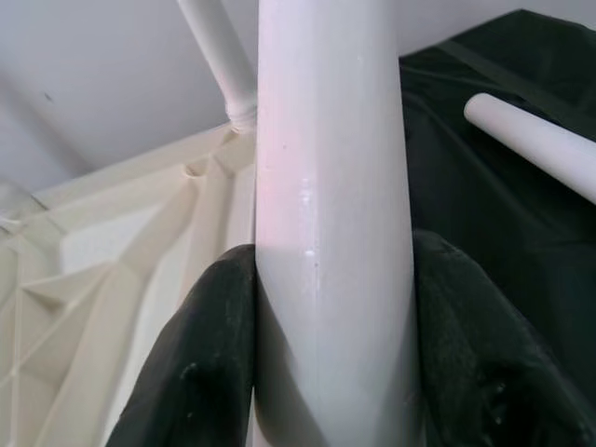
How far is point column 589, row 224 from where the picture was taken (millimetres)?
Roughly 214 mm.
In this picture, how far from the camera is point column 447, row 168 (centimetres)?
Roughly 28.8 cm.
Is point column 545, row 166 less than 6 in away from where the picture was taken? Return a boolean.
False
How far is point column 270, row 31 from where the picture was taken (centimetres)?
Roughly 9.1 cm.
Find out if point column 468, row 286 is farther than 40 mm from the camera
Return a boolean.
True
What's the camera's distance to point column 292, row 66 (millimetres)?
Roughly 85 mm.
